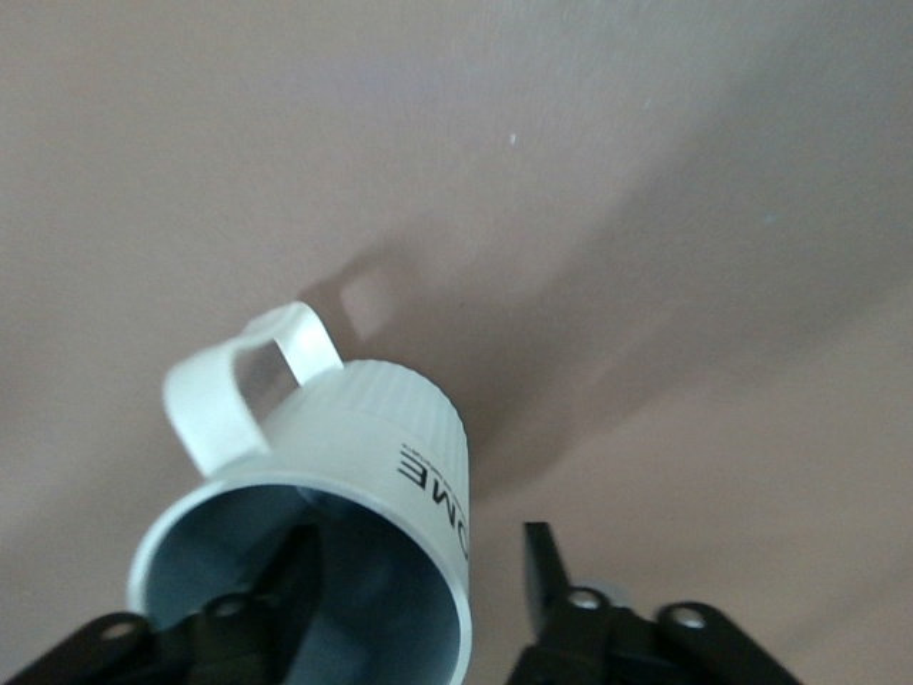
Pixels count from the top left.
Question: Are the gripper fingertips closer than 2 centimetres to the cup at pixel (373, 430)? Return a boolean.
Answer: False

